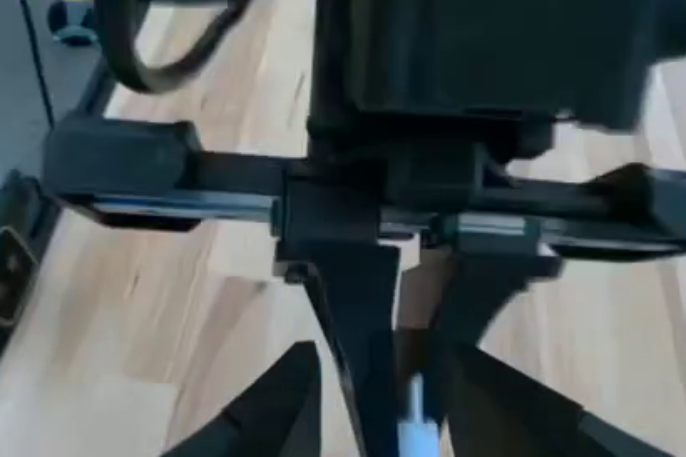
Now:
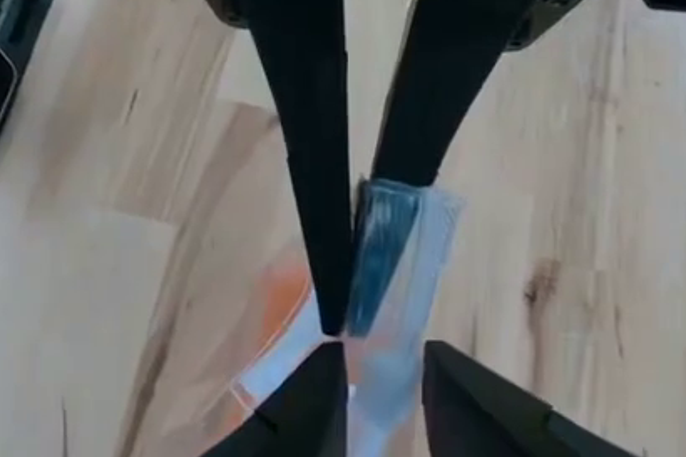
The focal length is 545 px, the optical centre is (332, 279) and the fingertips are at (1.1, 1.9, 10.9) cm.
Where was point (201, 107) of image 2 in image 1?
[195, 280]
